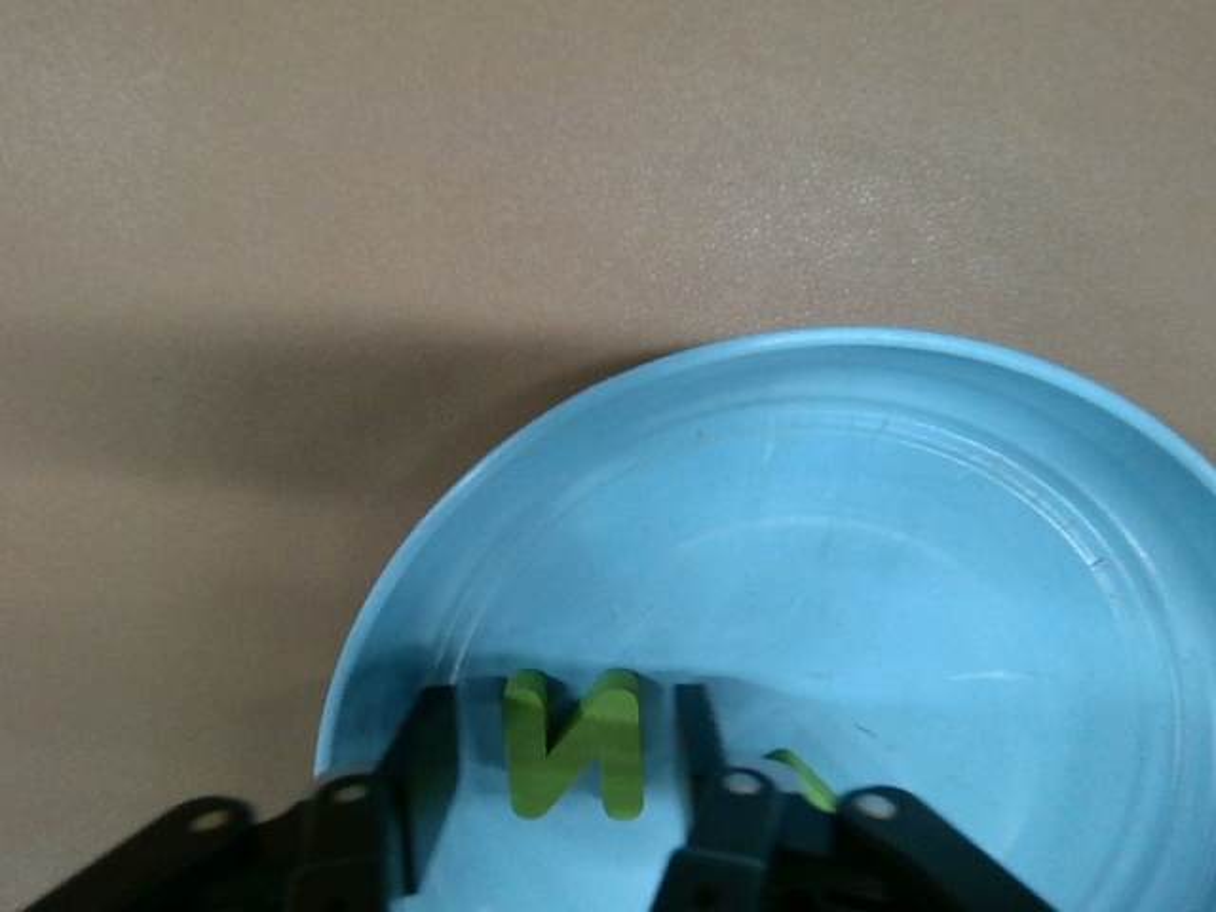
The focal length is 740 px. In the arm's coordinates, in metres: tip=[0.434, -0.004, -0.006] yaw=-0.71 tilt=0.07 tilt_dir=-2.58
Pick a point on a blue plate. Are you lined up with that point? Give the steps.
Blue plate: pixel (926, 559)
Where the gripper would land: (564, 726)
Offset right in the picture ≈ 0.077 m
Offset up in the picture ≈ 0.039 m
Picture right, in the arm's axes = (cos(yaw), sin(yaw)) = (cos(-0.71), sin(-0.71)) = (0.758, -0.652)
Picture up, in the arm's axes = (-sin(yaw), cos(yaw)) = (0.652, 0.758)
Move = offset right * picture right + offset up * picture up = 0.077 * (0.758, -0.652) + 0.039 * (0.652, 0.758) = (0.084, -0.021) m
Target = tip + move = (0.434, -0.004) + (0.084, -0.021) = (0.518, -0.025) m
Length of the move = sqrt(0.084^2 + (-0.021)^2) = 0.087 m
Lined up (within 0.02 m)? 0.087 >= 0.02, so no
